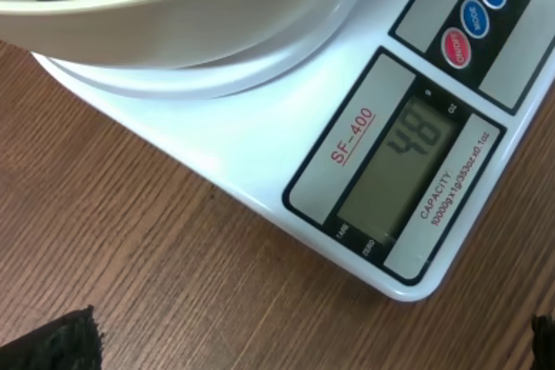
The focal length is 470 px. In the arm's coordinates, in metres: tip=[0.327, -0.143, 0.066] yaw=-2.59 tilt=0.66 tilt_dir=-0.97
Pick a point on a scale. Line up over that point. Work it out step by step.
Scale: at (351, 125)
Spot straight below the gripper: (332, 310)
Offset right in the picture: about 0.007 m
Offset up in the picture: about 0.065 m
Picture right, in the arm's axes = (cos(yaw), sin(yaw)) = (cos(-2.59), sin(-2.59)) = (-0.852, -0.524)
Picture up, in the arm's axes = (-sin(yaw), cos(yaw)) = (0.524, -0.852)
Move = offset right * picture right + offset up * picture up = 0.007 * (-0.852, -0.524) + 0.065 * (0.524, -0.852) = (0.028, -0.059) m
Target = tip + move = (0.327, -0.143) + (0.028, -0.059) = (0.355, -0.202) m
Length of the move = sqrt(0.028^2 + (-0.059)^2) = 0.065 m
Lined up before the move (within 0.02 m)? 0.065 >= 0.02, so no
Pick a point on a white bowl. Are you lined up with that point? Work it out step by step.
White bowl: at (180, 23)
Spot straight below the gripper: (332, 310)
Offset right in the picture: about -0.029 m
Offset up in the picture: about 0.064 m
Picture right, in the arm's axes = (cos(yaw), sin(yaw)) = (cos(-2.59), sin(-2.59)) = (-0.852, -0.524)
Picture up, in the arm's axes = (-sin(yaw), cos(yaw)) = (0.524, -0.852)
Move = offset right * picture right + offset up * picture up = -0.029 * (-0.852, -0.524) + 0.064 * (0.524, -0.852) = (0.058, -0.039) m
Target = tip + move = (0.327, -0.143) + (0.058, -0.039) = (0.385, -0.182) m
Length of the move = sqrt(0.058^2 + (-0.039)^2) = 0.070 m
Lined up (within 0.02 m)? 0.070 >= 0.02, so no
